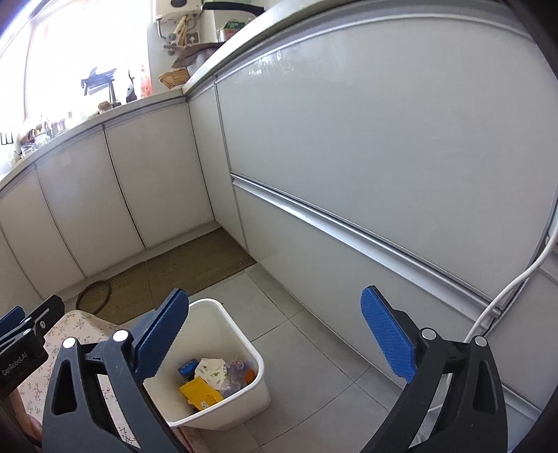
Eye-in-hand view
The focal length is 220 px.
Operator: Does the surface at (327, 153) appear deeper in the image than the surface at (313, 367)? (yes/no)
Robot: no
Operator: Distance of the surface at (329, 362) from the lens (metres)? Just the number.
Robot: 0.502
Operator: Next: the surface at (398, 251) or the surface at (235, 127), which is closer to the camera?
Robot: surface at (398, 251)
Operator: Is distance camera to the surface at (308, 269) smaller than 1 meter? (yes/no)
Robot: yes
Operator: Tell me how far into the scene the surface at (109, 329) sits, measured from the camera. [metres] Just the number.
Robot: 0.450
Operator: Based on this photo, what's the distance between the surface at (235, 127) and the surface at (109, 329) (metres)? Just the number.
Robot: 0.689
